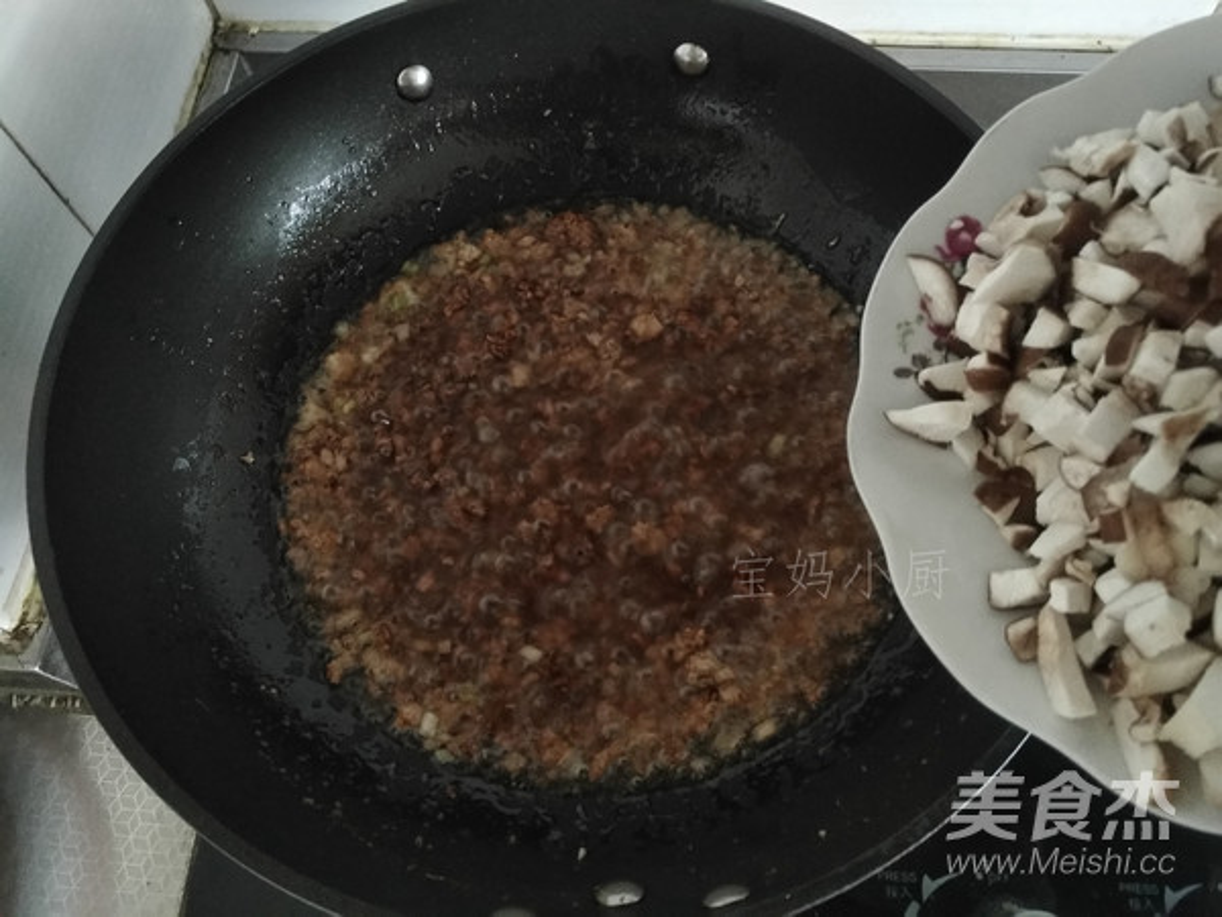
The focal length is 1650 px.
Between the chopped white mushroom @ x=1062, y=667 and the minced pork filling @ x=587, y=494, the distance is 19.0 cm.
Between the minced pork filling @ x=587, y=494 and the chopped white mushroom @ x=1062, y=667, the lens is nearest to the chopped white mushroom.
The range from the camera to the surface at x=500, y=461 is 53.9 cm.
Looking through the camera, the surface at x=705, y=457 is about 53.7 cm away.
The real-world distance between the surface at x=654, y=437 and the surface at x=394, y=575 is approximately 9.5 cm.
